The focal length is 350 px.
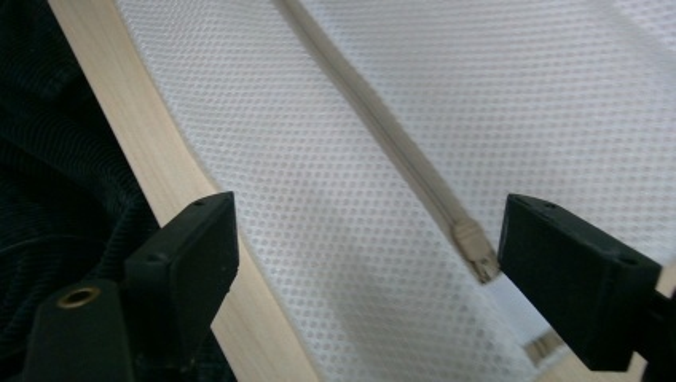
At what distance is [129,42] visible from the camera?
192mm

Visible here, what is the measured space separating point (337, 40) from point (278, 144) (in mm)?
59

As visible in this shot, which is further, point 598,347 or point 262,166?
point 262,166

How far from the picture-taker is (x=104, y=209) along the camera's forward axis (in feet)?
0.663

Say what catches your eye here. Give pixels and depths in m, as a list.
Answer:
- zip (383, 136): 0.156 m

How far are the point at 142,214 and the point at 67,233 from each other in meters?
0.051

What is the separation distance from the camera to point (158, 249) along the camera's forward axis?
0.066 meters

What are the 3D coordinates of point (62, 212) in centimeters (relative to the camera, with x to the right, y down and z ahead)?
(-15.8, 1.3, 19.8)

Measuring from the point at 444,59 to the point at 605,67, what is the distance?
2.61 inches

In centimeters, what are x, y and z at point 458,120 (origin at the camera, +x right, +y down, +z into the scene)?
(5.3, -3.1, 15.1)

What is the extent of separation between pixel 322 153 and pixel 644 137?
13.1 centimetres

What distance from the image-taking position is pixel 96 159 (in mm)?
194

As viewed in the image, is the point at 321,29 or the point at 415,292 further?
the point at 321,29

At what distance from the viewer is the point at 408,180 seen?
5.88 inches

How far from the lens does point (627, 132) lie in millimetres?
139

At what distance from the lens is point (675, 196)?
0.132 meters

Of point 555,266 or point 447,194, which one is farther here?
point 447,194

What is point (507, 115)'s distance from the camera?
0.148 m
